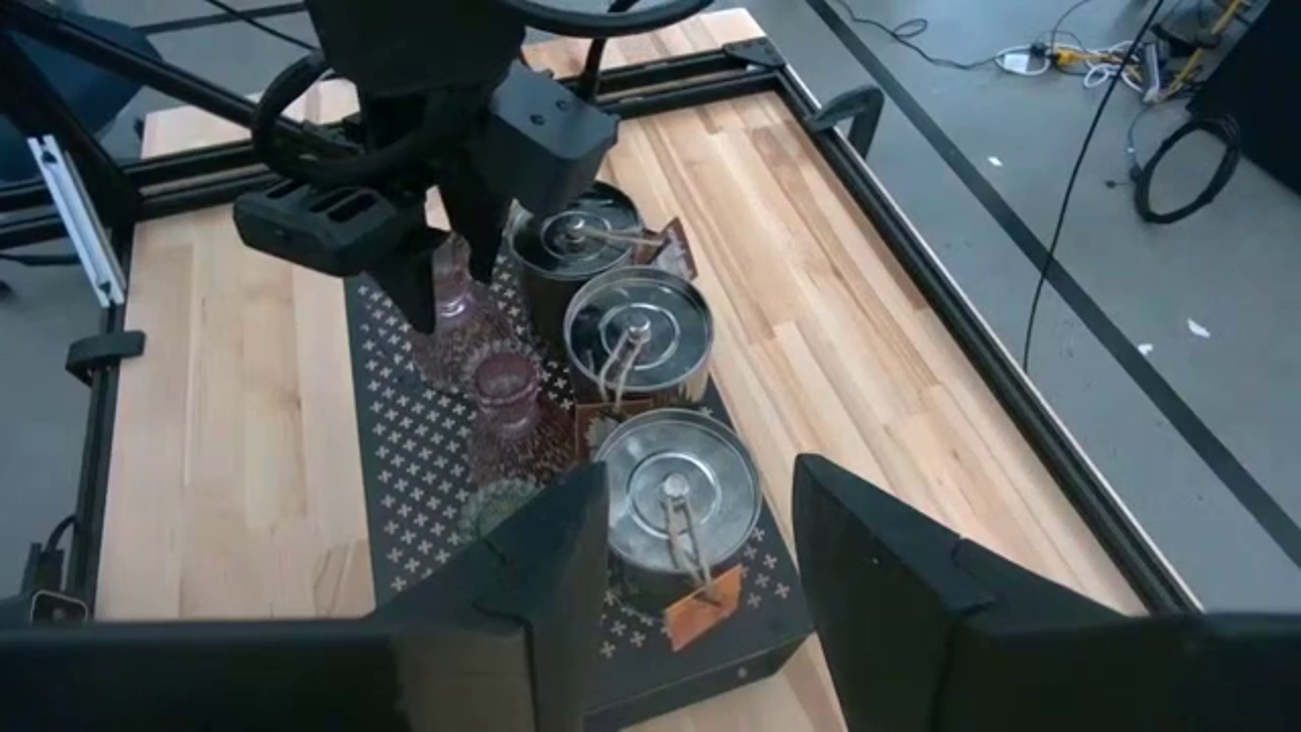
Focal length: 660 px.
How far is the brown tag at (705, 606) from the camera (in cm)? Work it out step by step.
Actual size ≈ 3.7 cm
Edge pixels: (668, 632), (740, 582)
Size in the image = √((740 − 668)² + (632 − 582)²) = 88 px
Distance from the camera = focal length × actual size / size in the image = 660 × 3.7 / 88 = 27.8 cm
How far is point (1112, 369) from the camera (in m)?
1.61
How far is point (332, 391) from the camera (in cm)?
56.7
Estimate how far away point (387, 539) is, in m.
0.36
